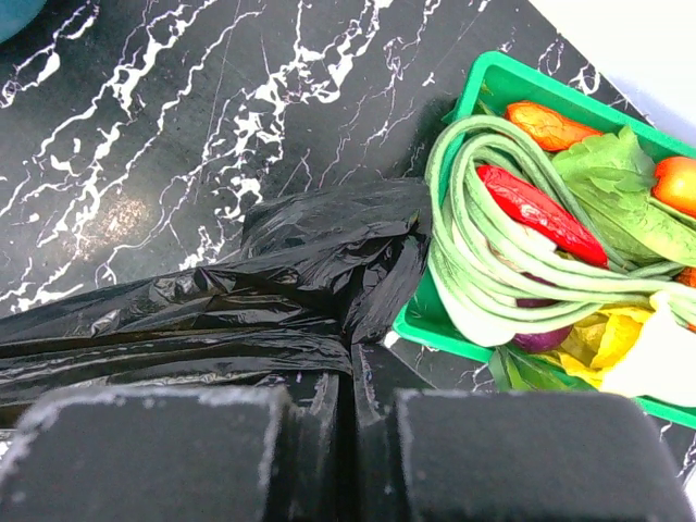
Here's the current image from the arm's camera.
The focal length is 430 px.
Query: Guess how far the surface at column 140, row 183 is from the lens.
Result: About 358mm.
Query: What's the camera's distance to the surface at column 269, row 50?
Result: About 374mm.
Query: Does the surface at column 589, row 434 sit beyond the 20mm mark from the camera? Answer yes or no.
Result: Yes.
